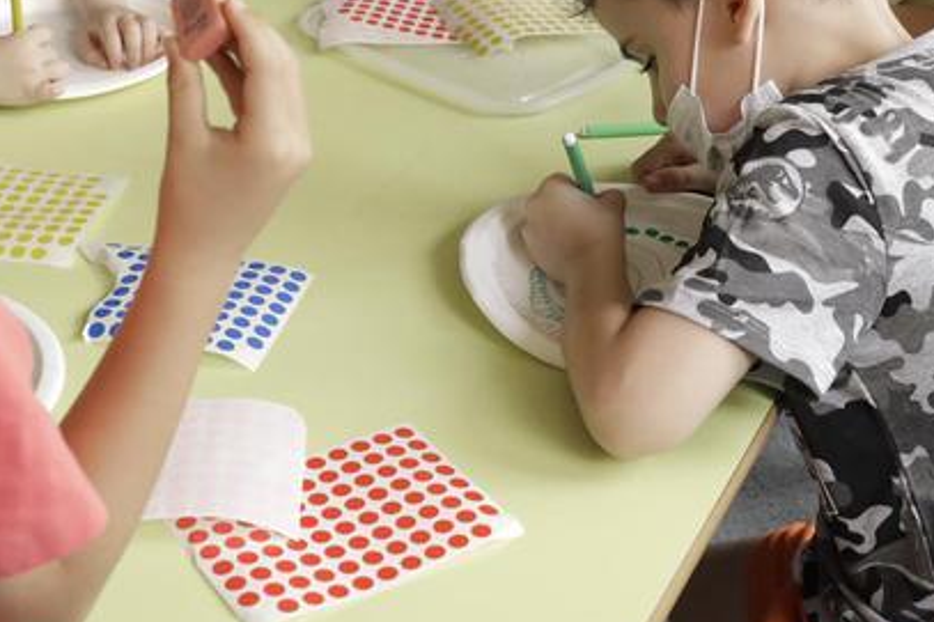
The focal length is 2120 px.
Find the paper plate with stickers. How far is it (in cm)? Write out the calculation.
Position in the image: (538, 292)
Opposite edges: (467, 292), (707, 214)
Apparent span = √((707 − 467)² + (292 − 214)²) = 252 px
Physical span ≈ 16.0 cm
Distance from the camera = focal length × physical span ÷ apparent span = 2120 × 16.0 ÷ 252 = 134.6 cm
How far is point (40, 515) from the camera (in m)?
0.901
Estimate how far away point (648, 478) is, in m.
1.193
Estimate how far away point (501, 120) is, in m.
1.574
